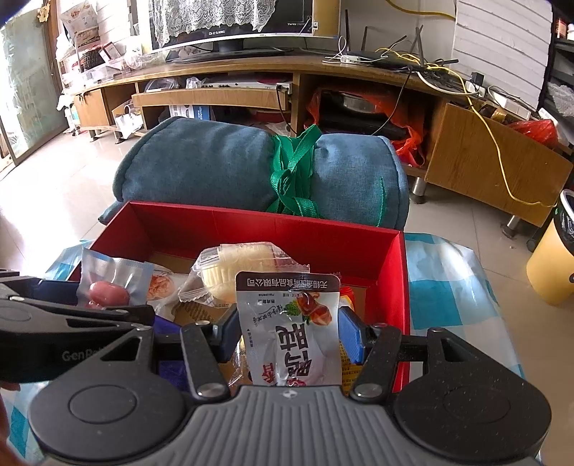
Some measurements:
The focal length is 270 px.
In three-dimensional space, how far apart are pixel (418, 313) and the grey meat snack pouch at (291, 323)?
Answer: Roughly 15.4 cm.
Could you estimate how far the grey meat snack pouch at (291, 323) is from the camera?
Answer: It's roughly 13.9 cm from the lens.
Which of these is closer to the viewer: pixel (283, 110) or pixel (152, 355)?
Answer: Pixel (152, 355) sits closer.
